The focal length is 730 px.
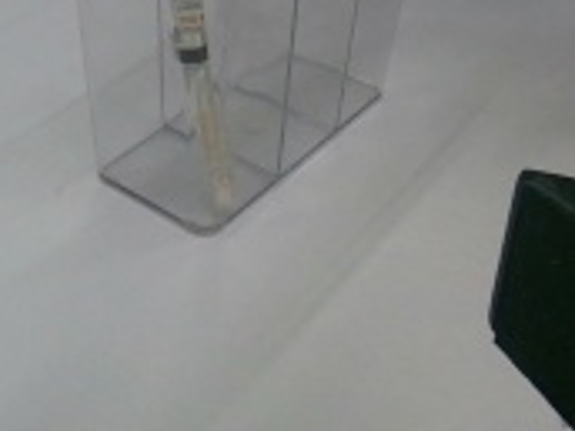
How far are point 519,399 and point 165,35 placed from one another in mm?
148

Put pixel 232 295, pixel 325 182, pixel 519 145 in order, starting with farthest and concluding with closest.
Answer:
pixel 519 145
pixel 325 182
pixel 232 295

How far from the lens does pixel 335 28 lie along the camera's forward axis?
10.56 inches

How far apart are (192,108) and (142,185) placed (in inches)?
2.06

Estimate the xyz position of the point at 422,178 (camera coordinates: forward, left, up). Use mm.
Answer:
(296, -51, 14)

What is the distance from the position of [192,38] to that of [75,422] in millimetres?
116

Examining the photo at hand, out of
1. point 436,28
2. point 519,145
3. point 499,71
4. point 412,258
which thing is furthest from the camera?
point 436,28

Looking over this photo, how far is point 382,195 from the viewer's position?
28.7cm

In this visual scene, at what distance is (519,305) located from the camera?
10.6 cm

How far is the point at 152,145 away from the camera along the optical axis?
0.25 m

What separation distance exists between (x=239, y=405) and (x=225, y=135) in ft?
0.28

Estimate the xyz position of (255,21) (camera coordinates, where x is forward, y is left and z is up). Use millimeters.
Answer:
(221, 10, 58)

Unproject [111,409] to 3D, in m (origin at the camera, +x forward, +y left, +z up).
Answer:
(0.204, 0.051, -0.056)

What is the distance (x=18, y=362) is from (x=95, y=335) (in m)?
0.03

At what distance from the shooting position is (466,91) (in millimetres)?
347

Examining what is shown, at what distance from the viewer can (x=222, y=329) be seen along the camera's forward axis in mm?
230

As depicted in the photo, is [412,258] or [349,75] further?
[349,75]

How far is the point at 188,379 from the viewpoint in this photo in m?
0.21

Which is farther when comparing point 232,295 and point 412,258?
point 412,258

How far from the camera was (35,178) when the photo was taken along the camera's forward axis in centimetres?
27.9

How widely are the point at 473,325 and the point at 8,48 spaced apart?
25.9 centimetres

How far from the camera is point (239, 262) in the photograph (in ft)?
0.83

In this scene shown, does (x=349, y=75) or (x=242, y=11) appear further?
(x=349, y=75)
